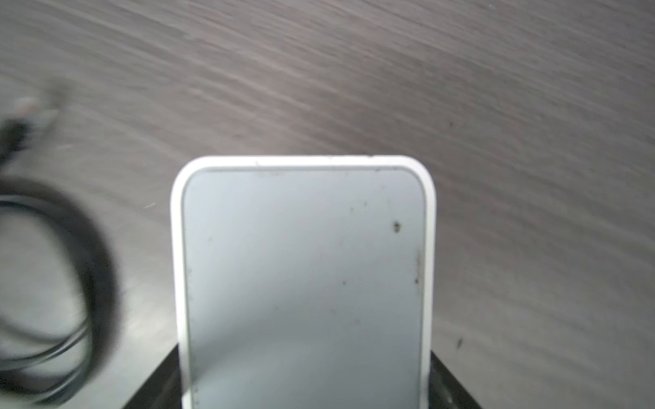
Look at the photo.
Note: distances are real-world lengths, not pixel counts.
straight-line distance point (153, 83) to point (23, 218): 10.2 cm
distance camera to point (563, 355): 15.5 cm
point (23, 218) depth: 14.5 cm
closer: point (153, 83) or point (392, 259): point (392, 259)
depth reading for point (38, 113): 14.0 cm
